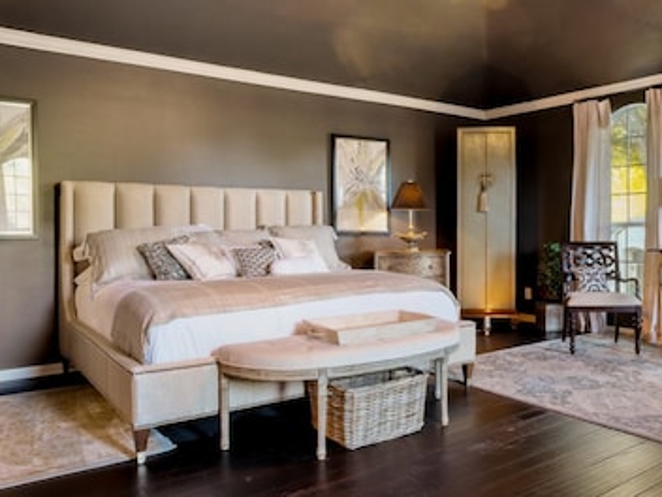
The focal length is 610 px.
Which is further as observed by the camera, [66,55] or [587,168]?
[587,168]

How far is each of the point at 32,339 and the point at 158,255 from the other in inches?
49.0

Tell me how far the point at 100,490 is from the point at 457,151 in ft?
15.9

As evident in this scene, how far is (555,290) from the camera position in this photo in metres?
5.93

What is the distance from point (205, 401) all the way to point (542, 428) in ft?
5.57

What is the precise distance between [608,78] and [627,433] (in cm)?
379

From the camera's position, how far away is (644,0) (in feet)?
14.3

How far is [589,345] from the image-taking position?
506 cm

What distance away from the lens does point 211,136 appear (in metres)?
5.38

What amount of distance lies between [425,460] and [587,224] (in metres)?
3.83

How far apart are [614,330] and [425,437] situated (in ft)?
11.6

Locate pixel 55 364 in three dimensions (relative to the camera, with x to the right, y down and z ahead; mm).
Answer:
(-1968, 845, 4865)

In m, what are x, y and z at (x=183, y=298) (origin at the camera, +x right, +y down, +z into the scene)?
(-0.71, 0.25, 3.19)

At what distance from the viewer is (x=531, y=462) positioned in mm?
2637

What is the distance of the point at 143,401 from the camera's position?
2906 mm

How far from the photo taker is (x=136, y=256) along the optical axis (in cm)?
439

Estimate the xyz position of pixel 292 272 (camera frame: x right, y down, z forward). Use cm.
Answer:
(-25, 16, 428)

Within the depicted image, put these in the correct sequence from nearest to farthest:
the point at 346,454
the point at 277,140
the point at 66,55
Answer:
the point at 346,454, the point at 66,55, the point at 277,140

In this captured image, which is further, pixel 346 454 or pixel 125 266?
pixel 125 266

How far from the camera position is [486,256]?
635 cm

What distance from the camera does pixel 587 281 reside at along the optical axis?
5307 millimetres

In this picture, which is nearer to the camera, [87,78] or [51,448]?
[51,448]

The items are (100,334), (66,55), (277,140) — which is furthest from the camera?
(277,140)
